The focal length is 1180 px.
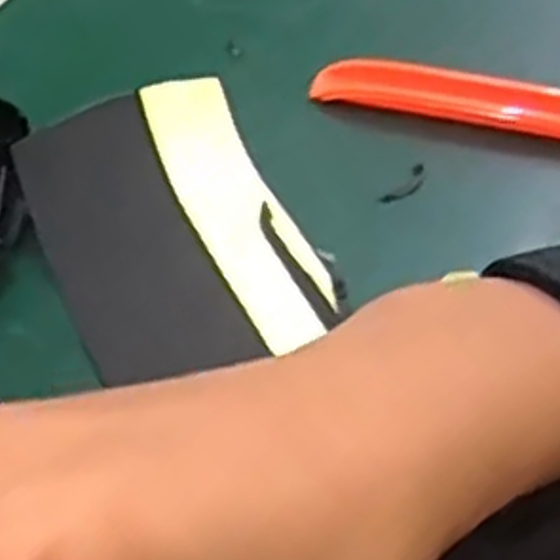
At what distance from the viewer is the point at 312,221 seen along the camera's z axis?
19.56 inches

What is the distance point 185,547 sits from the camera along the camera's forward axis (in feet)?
0.625

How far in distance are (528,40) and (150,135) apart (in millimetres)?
334

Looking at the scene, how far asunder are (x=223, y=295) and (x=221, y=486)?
0.280 meters

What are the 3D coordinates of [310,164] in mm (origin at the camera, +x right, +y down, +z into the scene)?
(13, -51, 519)

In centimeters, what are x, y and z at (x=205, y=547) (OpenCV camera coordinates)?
(-1.1, 4.2, 19.2)

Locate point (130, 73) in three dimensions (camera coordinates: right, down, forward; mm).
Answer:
(-74, -103, 590)

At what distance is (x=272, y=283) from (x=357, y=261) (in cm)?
3.5

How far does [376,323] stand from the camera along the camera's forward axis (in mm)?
249

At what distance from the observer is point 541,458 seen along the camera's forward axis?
234 mm

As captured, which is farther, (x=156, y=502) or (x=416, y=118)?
(x=416, y=118)

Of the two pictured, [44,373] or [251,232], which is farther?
[251,232]

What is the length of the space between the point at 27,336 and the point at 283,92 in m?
0.179

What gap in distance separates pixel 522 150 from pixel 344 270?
0.117m

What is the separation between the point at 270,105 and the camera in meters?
0.548

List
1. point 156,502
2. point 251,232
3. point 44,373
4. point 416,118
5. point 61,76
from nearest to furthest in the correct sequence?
point 156,502 → point 44,373 → point 251,232 → point 416,118 → point 61,76

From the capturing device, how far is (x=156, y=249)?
19.75 inches

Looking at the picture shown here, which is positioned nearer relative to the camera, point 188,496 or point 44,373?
point 188,496

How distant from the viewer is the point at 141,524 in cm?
18.8

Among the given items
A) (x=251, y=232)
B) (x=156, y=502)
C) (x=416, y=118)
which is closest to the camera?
(x=156, y=502)

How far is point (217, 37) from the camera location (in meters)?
0.605

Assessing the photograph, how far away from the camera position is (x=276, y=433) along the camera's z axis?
21.6 cm

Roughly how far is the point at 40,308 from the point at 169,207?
74mm
